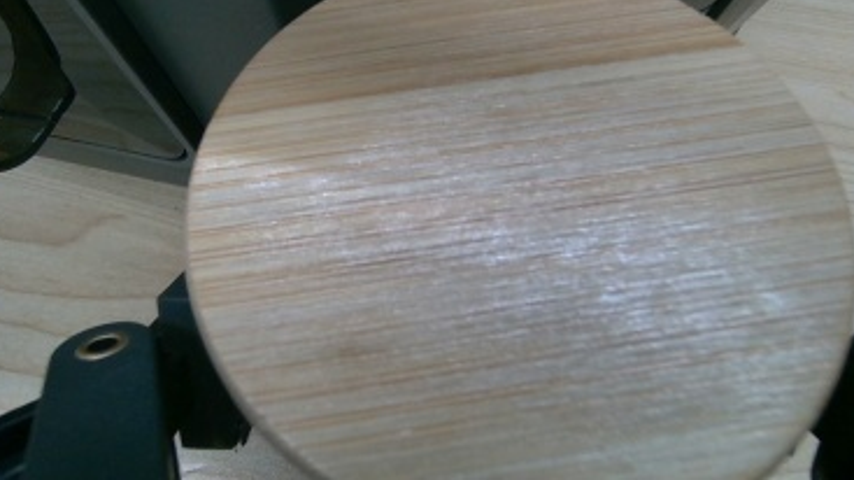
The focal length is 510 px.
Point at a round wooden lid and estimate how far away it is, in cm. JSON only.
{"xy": [520, 224], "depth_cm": 6.5}
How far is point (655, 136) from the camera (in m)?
0.070
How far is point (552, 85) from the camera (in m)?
0.073
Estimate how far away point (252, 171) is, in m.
0.068
